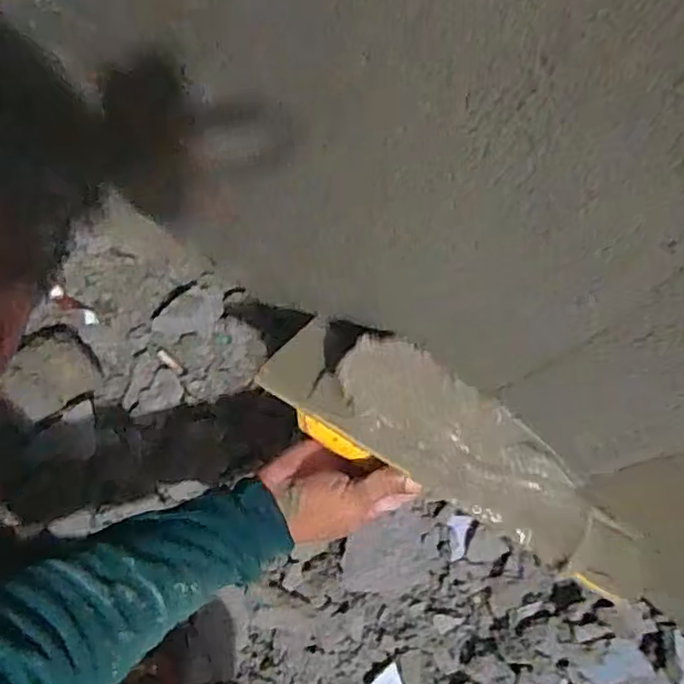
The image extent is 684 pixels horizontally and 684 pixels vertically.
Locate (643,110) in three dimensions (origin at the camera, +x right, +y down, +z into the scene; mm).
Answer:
(91, -70, 210)

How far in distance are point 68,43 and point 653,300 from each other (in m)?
0.379

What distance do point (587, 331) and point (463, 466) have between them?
159 mm

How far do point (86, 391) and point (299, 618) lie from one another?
308 mm

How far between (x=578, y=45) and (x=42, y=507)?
62.0 cm

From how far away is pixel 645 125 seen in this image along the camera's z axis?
0.214m

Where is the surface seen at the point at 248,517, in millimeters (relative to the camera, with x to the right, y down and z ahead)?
(-69, 128, 447)

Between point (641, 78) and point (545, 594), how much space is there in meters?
0.535

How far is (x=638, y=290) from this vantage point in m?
0.280

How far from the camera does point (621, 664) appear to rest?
0.594 metres

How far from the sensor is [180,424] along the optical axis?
2.067 ft

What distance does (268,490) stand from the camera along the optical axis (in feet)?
1.545

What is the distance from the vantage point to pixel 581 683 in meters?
0.590

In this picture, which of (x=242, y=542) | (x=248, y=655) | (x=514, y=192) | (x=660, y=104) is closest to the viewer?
(x=660, y=104)

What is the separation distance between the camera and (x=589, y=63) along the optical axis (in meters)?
0.210

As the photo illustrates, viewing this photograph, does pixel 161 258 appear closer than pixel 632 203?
No

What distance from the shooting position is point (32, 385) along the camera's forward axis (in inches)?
23.08

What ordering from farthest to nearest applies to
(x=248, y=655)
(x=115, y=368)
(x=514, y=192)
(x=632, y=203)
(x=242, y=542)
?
1. (x=115, y=368)
2. (x=248, y=655)
3. (x=242, y=542)
4. (x=514, y=192)
5. (x=632, y=203)

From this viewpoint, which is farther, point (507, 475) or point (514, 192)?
point (507, 475)

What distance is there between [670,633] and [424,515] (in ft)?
0.833

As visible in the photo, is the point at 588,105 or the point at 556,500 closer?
the point at 588,105

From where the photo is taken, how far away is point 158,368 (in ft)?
2.124

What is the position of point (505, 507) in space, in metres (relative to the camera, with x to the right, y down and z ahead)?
(0.111, 0.116, 0.443)
